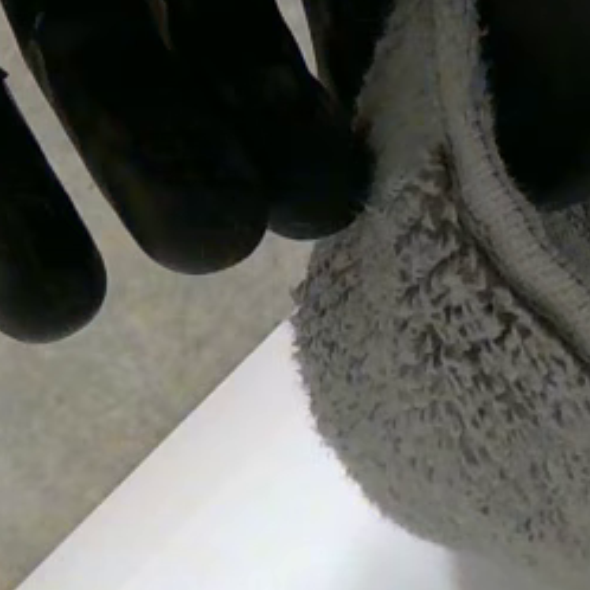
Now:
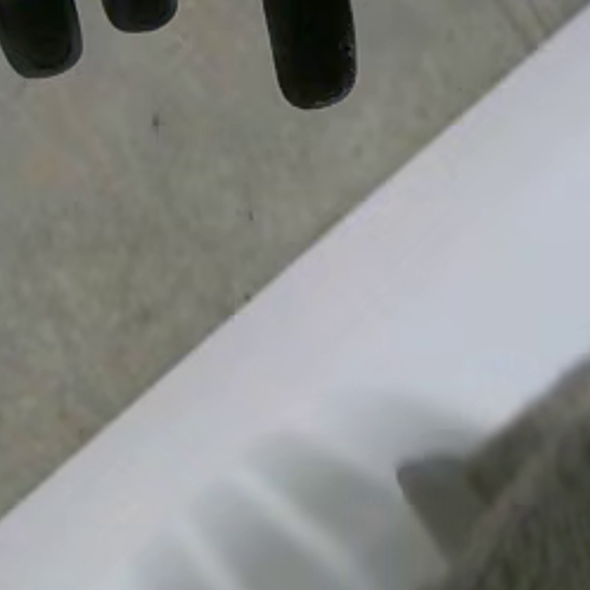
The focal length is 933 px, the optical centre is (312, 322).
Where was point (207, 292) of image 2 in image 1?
[245, 322]
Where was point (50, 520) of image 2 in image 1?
[136, 501]
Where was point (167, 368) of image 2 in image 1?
[218, 382]
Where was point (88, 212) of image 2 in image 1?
[150, 269]
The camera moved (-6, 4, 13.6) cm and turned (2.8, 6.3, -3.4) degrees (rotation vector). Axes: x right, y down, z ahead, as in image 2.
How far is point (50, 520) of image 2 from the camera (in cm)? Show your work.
Same point in image 1: (136, 501)
Lens distortion: small
With the camera's turn undone = (136, 501) rotated by (-2.8, -6.3, 3.4) degrees = (12, 540)
Parallax in x = 12 - 50 = -38 px
Pixels from centre = 12 - 312 = -300 px
Depth = (focal length * move right - pixels from centre * move ahead) / parallax = (933 * (-6) - (-300) * 13.6) / (-38) = (-5598 - (-4080)) / (-38) = -1518 / (-38) = 39.9 cm
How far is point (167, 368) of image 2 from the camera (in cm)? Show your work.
Same point in image 1: (218, 382)
Lens distortion: small
With the camera's turn undone = (218, 382) rotated by (-2.8, -6.3, 3.4) degrees = (107, 421)
Parallax in x = 107 - 167 = -60 px
Pixels from centre = 107 - 312 = -205 px
Depth = (focal length * move right - pixels from centre * move ahead) / parallax = (933 * (-6) - (-205) * 13.6) / (-60) = (-5598 - (-2788)) / (-60) = -2810 / (-60) = 46.8 cm
